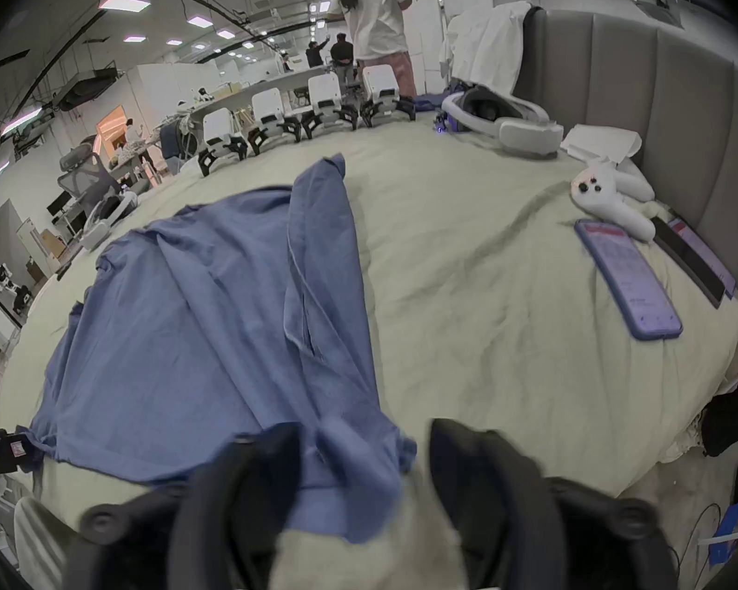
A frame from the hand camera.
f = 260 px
the spot at pixel column 222, row 459 distance to camera: 63 mm.
the spot at pixel column 519, row 190 ↔ the spot at pixel column 222, row 459 distance: 395 mm.
depth at the spot at pixel column 535, row 154: 381 mm.
lens-to-spot at pixel column 267, row 287 distance: 231 mm.
